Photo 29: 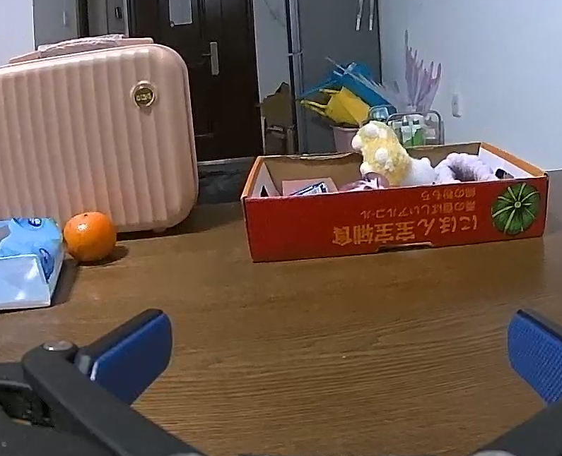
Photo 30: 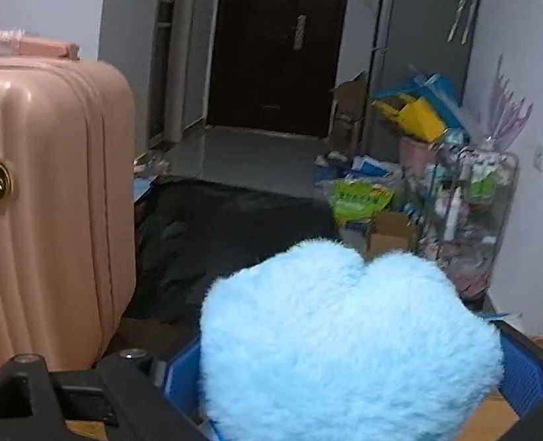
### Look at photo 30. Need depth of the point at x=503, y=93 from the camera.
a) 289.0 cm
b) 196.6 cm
b)

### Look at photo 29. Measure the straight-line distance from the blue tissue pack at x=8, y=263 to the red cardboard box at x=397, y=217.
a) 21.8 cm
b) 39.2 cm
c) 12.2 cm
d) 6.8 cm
b)

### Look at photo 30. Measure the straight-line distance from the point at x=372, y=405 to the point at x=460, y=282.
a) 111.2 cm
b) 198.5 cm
b)

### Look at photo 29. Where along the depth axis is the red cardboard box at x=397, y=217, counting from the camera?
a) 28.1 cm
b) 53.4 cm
b)

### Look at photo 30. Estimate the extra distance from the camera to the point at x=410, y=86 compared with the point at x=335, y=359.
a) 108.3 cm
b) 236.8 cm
b)

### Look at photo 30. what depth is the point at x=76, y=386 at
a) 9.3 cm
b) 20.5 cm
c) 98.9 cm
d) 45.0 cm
a)

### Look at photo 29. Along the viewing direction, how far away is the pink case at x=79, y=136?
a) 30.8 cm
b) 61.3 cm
b)

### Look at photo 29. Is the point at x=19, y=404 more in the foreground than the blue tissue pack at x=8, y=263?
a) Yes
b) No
a)

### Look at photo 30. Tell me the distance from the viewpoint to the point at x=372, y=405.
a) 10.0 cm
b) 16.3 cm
a)

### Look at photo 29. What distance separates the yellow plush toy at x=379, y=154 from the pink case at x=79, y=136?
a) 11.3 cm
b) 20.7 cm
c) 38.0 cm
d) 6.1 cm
c)

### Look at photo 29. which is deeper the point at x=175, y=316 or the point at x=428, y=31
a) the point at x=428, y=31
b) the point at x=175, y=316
a)

